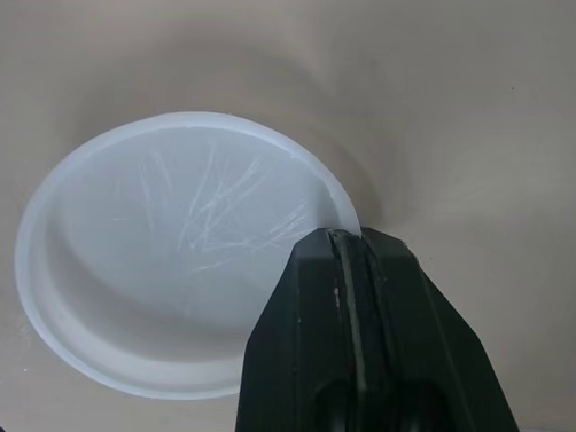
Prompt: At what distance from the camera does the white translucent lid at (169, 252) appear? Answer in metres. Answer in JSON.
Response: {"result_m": 0.10}

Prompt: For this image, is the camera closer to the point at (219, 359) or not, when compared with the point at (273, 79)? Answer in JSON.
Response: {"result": false}

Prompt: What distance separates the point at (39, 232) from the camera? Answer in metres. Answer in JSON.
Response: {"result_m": 0.10}

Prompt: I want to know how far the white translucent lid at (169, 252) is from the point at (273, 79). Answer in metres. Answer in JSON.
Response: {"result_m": 0.04}

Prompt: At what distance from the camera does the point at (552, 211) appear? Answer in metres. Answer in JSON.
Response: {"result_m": 0.10}

